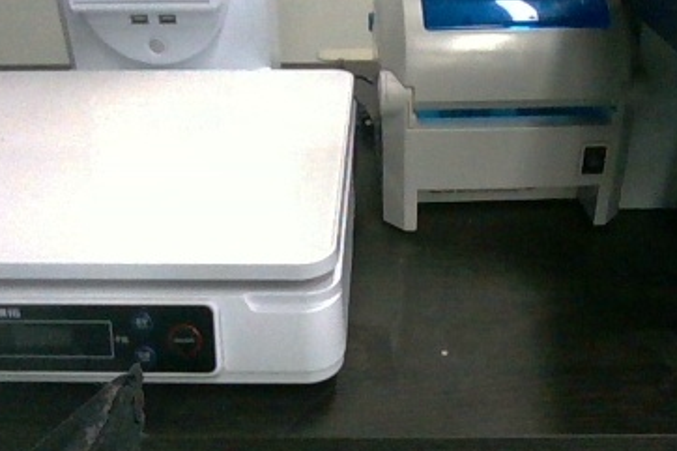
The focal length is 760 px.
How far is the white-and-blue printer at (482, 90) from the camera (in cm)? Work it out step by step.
True size ~ 16.4 cm
Edge pixels: (378, 93), (625, 86)
Size in pixels = sqrt((625 - 378)**2 + (93 - 86)**2) = 247 px
Depth = focal length * true size / size in pixels = 760 * 16.4 / 247 = 50.5 cm
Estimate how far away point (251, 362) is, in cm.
37.9
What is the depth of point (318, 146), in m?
0.481
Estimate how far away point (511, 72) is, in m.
0.494
